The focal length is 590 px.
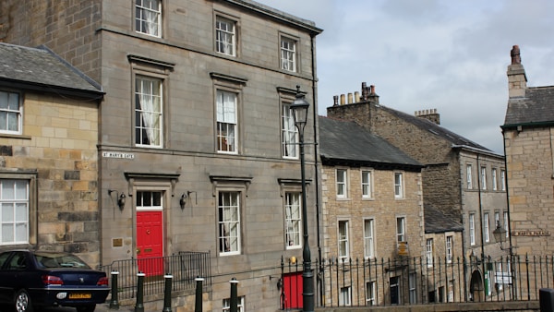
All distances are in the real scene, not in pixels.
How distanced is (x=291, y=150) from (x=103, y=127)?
826 centimetres

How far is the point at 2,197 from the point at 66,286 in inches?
168

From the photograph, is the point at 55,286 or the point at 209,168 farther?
the point at 209,168

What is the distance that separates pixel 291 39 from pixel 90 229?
1114 cm

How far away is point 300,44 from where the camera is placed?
76.6ft

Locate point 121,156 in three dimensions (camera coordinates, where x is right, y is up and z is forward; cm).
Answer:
(-436, -1, 1661)

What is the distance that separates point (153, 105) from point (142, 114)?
54cm

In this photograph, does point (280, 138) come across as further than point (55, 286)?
Yes

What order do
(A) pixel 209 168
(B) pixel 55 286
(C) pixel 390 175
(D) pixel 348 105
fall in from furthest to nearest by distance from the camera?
(D) pixel 348 105
(C) pixel 390 175
(A) pixel 209 168
(B) pixel 55 286

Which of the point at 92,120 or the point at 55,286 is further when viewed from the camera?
the point at 92,120

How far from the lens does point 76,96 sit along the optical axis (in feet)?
52.4

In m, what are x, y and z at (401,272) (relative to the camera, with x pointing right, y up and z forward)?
(6.00, -5.64, 28.62)

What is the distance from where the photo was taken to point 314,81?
942 inches

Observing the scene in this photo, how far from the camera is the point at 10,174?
47.4ft

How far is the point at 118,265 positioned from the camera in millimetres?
16156

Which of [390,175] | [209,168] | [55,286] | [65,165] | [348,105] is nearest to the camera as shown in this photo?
[55,286]

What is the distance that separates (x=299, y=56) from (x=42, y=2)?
31.3ft

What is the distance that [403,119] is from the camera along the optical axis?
3525cm

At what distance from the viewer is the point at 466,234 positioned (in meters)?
34.6

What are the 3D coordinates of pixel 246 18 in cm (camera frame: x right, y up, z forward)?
(-106, 486, 2102)

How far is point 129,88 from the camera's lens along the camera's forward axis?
55.7ft

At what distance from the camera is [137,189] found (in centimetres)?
1692

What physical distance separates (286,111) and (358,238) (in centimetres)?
701
